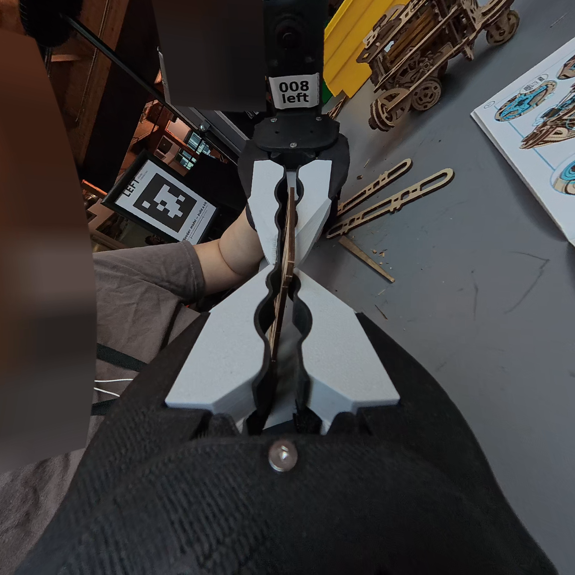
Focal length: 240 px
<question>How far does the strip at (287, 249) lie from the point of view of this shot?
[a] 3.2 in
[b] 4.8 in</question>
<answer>b</answer>
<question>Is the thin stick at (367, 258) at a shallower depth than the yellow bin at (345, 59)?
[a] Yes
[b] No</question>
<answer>a</answer>
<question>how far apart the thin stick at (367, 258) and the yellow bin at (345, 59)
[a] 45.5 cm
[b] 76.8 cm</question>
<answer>a</answer>
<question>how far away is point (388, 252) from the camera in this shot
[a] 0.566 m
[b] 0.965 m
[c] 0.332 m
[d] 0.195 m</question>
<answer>d</answer>
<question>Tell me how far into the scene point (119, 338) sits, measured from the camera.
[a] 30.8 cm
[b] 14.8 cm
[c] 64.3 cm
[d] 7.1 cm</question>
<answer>a</answer>
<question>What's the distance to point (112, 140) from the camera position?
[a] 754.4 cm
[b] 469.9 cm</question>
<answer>b</answer>
